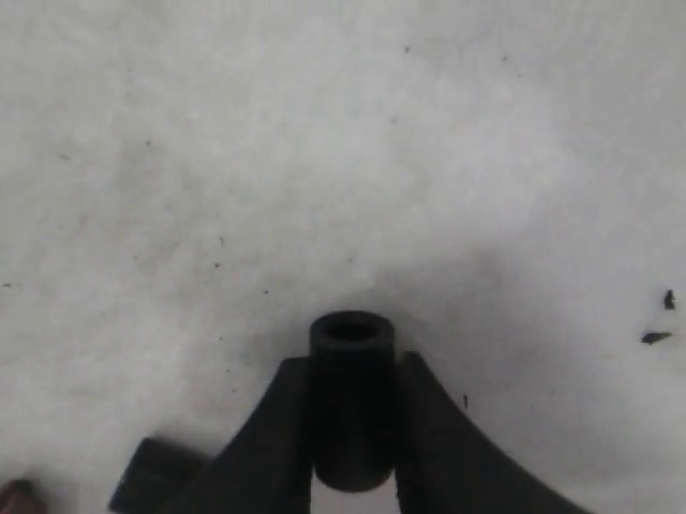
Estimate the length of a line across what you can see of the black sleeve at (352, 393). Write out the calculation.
Real span ≈ 3.7 cm
Opposite edges: (352, 311), (352, 492)
Apparent span = 492 − 311 = 181 px
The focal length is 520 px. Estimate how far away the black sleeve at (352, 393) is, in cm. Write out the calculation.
Distance from the camera = focal length × real span / apparent span = 520 × 3.7 / 181 = 10.6 cm
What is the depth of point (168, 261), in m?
0.129
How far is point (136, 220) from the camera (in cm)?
12.6
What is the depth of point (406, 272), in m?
0.131
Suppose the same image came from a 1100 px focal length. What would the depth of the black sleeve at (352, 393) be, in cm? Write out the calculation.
Distance from the camera = focal length × real span / apparent span = 1100 × 3.7 / 181 = 22.5 cm
